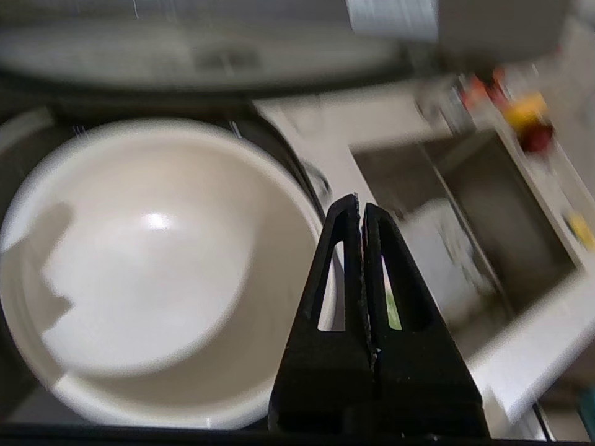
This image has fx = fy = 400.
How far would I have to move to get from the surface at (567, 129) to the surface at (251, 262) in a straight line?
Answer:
Going straight from the surface at (567, 129) to the surface at (251, 262) covers 94.3 centimeters.
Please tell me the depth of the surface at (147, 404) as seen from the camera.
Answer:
The image puts the surface at (147, 404) at a depth of 26.1 centimeters.
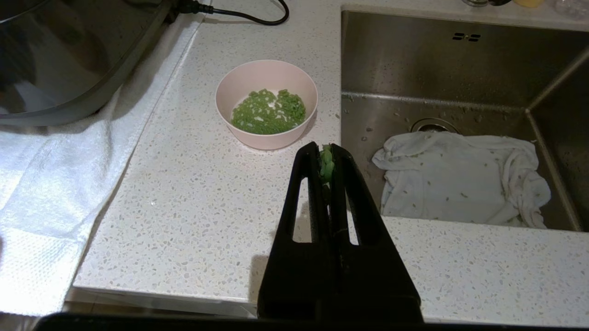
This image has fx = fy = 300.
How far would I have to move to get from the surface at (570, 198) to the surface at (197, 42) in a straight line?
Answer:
Going straight from the surface at (570, 198) to the surface at (197, 42) covers 71.2 centimeters.
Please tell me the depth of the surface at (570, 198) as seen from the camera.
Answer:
The image puts the surface at (570, 198) at a depth of 55.5 centimeters.
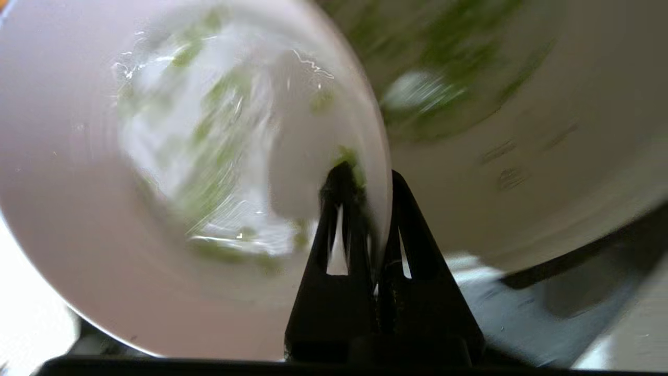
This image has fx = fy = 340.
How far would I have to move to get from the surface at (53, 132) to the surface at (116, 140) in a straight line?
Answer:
Going straight from the surface at (53, 132) to the surface at (116, 140) covers 2.3 centimeters.
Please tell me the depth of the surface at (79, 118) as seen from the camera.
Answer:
The image puts the surface at (79, 118) at a depth of 14.8 centimeters.
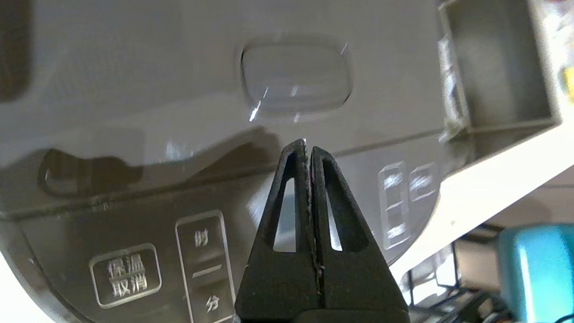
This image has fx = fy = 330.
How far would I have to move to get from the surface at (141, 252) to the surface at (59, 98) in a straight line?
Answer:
Going straight from the surface at (141, 252) to the surface at (59, 98) covers 6.0 centimeters.
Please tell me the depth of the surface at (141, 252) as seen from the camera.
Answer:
The image puts the surface at (141, 252) at a depth of 11.9 centimeters.
